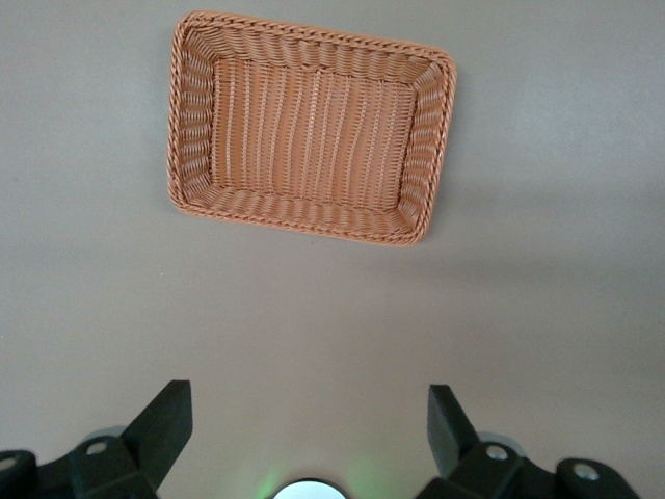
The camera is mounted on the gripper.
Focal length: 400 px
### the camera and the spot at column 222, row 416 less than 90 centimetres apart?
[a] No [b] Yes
[b]

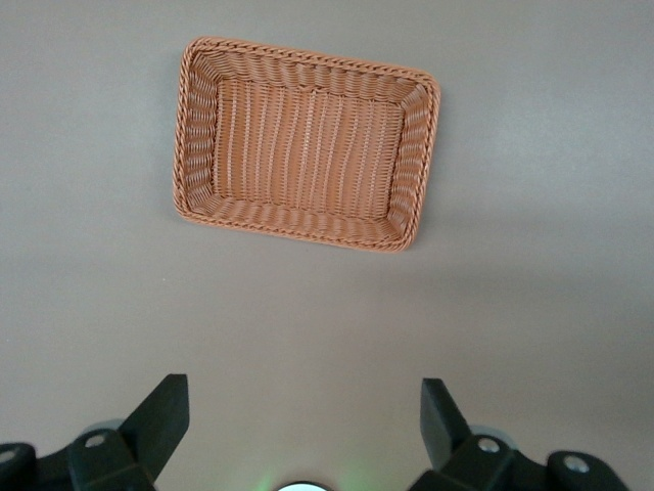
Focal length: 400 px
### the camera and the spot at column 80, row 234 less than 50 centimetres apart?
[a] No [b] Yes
[a]

